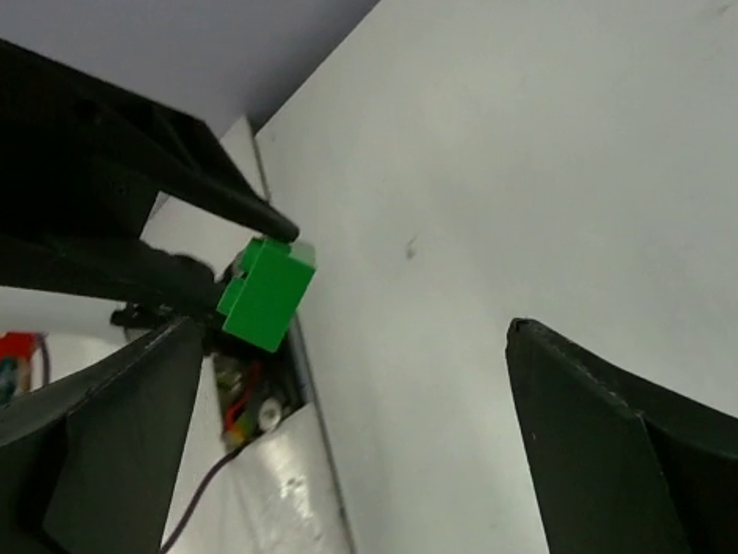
Along the camera's viewing axis, point (14,65) is 18.4 centimeters out.
The photo places point (480,468) at a depth of 42.3 centimeters.
By my estimate, point (346,515) is 49.0 centimeters from the camera.
The distance of point (605,5) from point (346,515) is about 43.1 centimeters.
